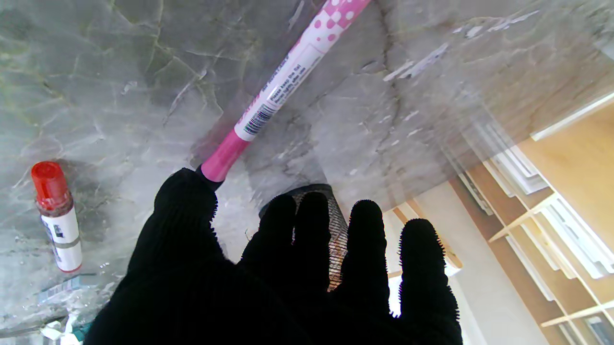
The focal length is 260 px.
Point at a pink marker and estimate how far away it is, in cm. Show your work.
Position in the image: (259, 111)
Edge pixels: (271, 77), (291, 93)
Size in pixels = √((291 - 271)² + (93 - 77)²) = 26 px
Actual size ≈ 1.1 cm
Depth = focal length · actual size / size in pixels = 260 · 1.1 / 26 = 11.0 cm
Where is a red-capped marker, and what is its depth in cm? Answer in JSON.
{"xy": [54, 197], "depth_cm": 11.9}
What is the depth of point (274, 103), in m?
0.12
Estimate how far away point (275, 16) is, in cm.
9.4
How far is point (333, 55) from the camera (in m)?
0.12
